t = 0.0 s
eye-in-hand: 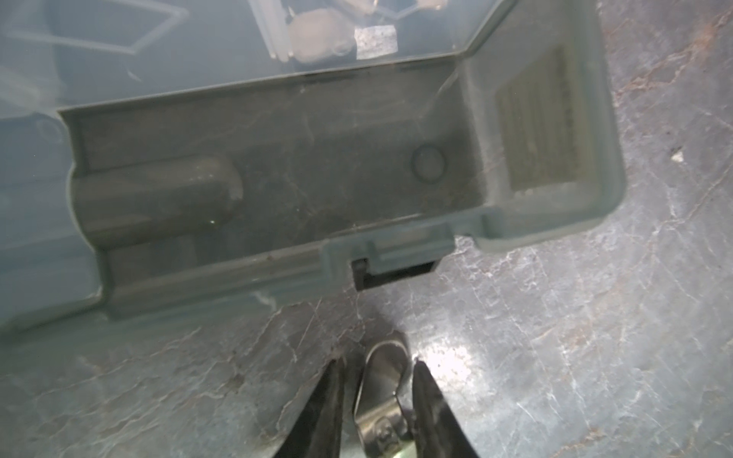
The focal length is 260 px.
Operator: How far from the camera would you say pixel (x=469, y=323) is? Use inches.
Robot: 4.2 inches
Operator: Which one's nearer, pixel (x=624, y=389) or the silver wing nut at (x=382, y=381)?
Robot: the silver wing nut at (x=382, y=381)
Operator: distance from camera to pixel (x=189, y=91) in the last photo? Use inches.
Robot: 3.5 inches
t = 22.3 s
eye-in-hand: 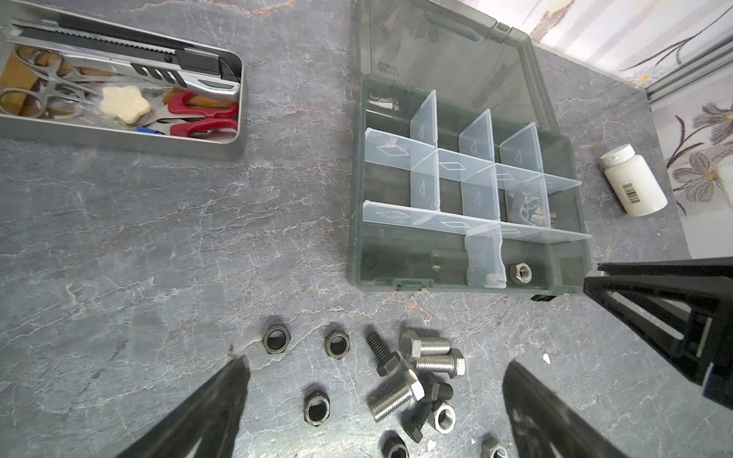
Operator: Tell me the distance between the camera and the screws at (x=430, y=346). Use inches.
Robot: 9.9 inches
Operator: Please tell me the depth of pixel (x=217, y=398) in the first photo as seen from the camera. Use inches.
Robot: 3.6 inches
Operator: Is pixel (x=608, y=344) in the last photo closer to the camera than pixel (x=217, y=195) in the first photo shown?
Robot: no
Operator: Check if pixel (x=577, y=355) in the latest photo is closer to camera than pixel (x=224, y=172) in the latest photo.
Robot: no
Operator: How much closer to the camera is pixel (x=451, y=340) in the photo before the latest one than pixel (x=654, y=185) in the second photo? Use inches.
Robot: 11.7 inches
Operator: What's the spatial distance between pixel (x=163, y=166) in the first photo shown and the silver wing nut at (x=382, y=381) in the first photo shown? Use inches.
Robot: 4.1 inches
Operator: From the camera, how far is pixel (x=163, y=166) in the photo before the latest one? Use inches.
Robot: 3.5 inches
